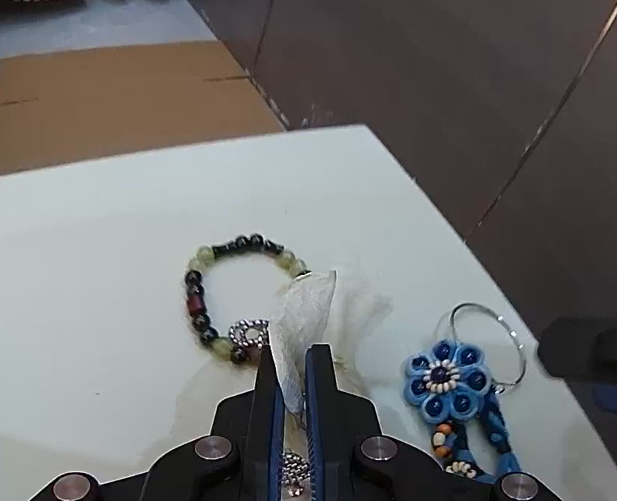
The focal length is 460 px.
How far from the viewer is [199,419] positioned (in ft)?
0.534

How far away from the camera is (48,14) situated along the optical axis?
1163 millimetres

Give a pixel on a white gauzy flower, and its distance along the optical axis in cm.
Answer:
[314, 310], 16.1 cm

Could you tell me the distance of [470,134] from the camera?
636 mm

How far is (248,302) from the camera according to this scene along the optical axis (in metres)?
0.202

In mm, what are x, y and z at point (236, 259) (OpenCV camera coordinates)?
(-34, 4, 215)

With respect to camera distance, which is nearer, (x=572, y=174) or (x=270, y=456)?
(x=270, y=456)

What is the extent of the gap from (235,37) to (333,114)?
1.671 feet

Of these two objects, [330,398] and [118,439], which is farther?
[118,439]

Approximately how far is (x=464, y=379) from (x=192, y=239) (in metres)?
0.141

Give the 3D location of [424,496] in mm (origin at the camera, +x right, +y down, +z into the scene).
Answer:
(20, 42, 68)

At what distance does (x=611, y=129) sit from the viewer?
449 mm

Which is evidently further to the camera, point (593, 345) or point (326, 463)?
point (593, 345)

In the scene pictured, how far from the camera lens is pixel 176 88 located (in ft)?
3.480

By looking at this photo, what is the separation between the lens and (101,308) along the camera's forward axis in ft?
0.586

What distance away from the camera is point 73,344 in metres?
0.164

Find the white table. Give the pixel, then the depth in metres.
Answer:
(29, 288), 0.172 metres

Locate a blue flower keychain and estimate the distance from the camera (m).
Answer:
(444, 385), 0.184 m

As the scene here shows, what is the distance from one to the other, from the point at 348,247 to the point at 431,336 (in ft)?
0.207

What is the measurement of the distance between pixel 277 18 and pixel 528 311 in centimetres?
84.5
